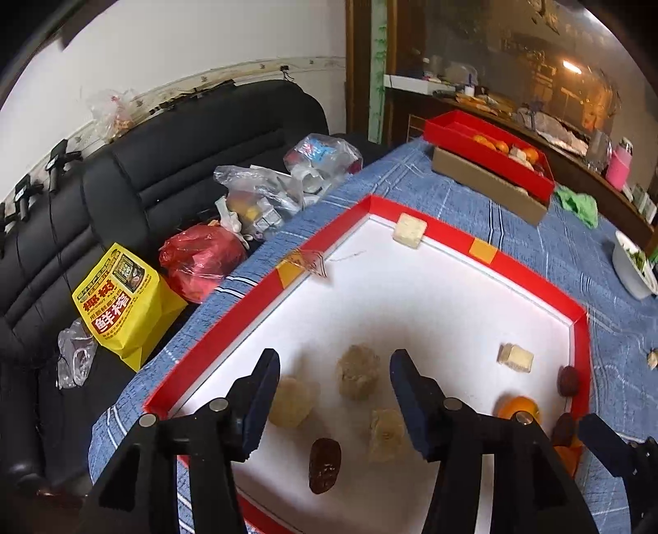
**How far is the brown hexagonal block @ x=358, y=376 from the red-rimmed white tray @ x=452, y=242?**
The distance is about 16.3 centimeters.

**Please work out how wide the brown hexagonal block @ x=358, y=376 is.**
2.3 centimeters, roughly.

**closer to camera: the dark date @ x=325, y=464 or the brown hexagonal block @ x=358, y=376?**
The closer one is the dark date.

